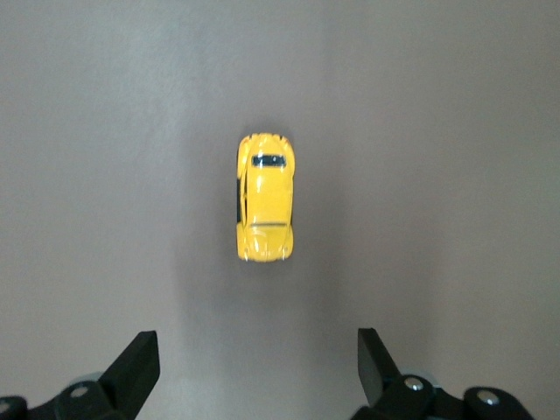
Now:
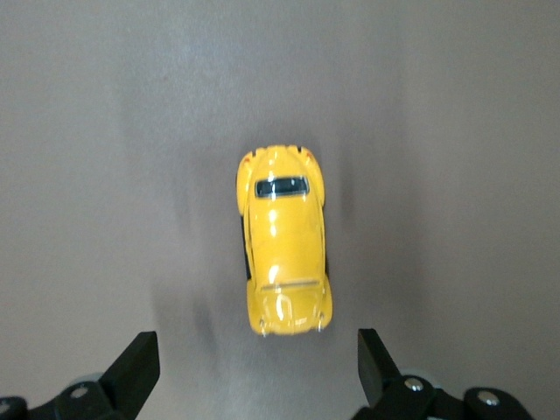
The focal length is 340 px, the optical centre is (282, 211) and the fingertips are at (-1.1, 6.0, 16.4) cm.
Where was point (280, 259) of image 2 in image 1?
[262, 209]
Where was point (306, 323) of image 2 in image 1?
[275, 254]
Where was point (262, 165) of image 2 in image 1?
[256, 145]
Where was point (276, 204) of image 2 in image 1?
[262, 172]
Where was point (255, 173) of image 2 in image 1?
[252, 150]
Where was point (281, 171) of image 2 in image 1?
[267, 151]
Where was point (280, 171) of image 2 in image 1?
[267, 150]
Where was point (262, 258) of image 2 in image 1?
[251, 207]
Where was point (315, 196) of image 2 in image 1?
[289, 169]
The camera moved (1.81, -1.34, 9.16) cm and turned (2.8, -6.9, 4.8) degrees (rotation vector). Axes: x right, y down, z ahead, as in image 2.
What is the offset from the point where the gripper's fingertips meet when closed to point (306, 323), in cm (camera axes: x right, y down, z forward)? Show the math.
Match in image 1: (275, 254)
Lens distortion: small
With the camera's turn undone = (275, 254) rotated by (-2.8, 6.9, -4.8) degrees = (321, 270)
Shift in y = 270 − 323 = -53 px
Pixels from centre = 270 − 211 = 59 px
Depth = (focal length × move down − pixels from centre × move ahead) ÷ shift = (340 × (-1.34) − 59 × 9.16) ÷ (-53) = (-455.6 − 540.44) ÷ (-53) = -996.04 ÷ (-53) = 18.8 cm
Right of the camera = (x − centre x) × depth ÷ focal length = (306 − 282) × 18.8 ÷ 340 = 1.3 cm
Down from the camera = (y − centre y) × depth ÷ focal length = (323 − 211) × 18.8 ÷ 340 = 6.2 cm
From the fingertips = (right, down, depth) − fingertips = (1.3, 6.2, 18.8) − (-1.1, 6.0, 16.4) = (2.4, 0.2, 2.4) cm
Between the fingers? no
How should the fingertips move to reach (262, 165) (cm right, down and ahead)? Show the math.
Match in image 1: (256, 145)
Lens distortion: small
With the camera's turn undone = (256, 145) rotated by (-2.8, 6.9, -4.8) degrees = (292, 163)
Shift in x = 292 − 262 = 30 px
Pixels from centre = 292 − 282 = 10 px
Depth = (focal length × move right − pixels from centre × move ahead) ÷ shift = (340 × 1.81 − 10 × 9.16) ÷ 30 = (615.4 − 91.6) ÷ 30 = 523.8 ÷ 30 = 17.5 cm
Right of the camera = (x − centre x) × depth ÷ focal length = (262 − 282) × 17.5 ÷ 340 = -1.0 cm
Down from the camera = (y − centre y) × depth ÷ focal length = (165 − 211) × 17.5 ÷ 340 = -2.4 cm
From the fingertips = (right, down, depth) − fingertips = (-1.0, -2.4, 17.5) − (-1.1, 6.0, 16.4) = (0.1, -8.4, 1.1) cm
Between the fingers? no
